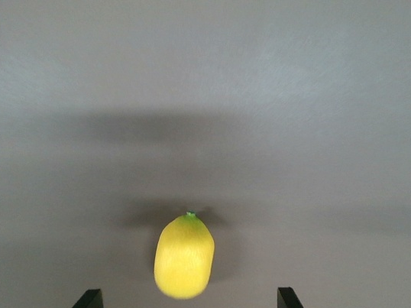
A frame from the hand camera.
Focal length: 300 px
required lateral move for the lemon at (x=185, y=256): left
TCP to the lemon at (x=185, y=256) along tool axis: 10.7 cm
